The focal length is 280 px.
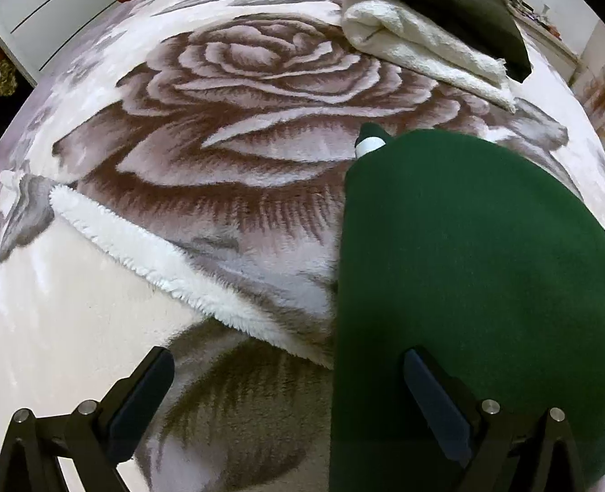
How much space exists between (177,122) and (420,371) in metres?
0.272

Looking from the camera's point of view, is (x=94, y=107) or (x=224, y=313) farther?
(x=94, y=107)

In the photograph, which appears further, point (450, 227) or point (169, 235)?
point (169, 235)

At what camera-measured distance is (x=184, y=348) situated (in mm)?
162

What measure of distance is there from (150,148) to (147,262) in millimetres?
124

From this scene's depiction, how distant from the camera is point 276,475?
13.6 centimetres

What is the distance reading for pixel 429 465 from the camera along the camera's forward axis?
0.275 feet

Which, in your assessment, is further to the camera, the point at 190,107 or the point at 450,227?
the point at 190,107

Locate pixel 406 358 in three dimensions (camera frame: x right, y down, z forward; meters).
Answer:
(0.044, 0.046, 0.103)

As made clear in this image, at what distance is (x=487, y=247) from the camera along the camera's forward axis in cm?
12.3

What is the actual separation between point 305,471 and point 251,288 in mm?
130

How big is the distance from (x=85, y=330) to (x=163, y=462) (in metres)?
0.118

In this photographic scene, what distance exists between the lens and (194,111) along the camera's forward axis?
0.234 meters

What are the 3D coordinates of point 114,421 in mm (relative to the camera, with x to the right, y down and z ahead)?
(-54, 50, 54)

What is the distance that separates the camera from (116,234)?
0.164 metres

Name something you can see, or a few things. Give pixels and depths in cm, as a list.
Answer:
- folded white towel [426,50]: 25.9 cm
- rose-patterned blanket [240,131]: 22.5 cm
- dark green garment [475,276]: 11.8 cm

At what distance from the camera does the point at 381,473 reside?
0.088 metres

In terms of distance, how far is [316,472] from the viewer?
0.139 metres
